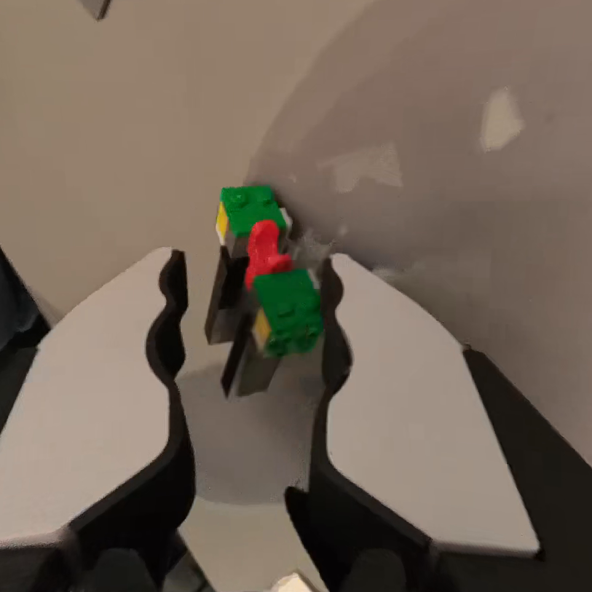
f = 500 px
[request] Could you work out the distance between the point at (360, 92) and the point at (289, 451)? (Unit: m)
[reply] 0.165 meters.
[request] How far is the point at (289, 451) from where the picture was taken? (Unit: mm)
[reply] 233 millimeters.
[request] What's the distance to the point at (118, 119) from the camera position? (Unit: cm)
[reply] 18.3 centimeters.
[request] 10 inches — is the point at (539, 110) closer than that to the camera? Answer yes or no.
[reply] Yes.
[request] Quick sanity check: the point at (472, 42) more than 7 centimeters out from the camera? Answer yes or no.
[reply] Yes.
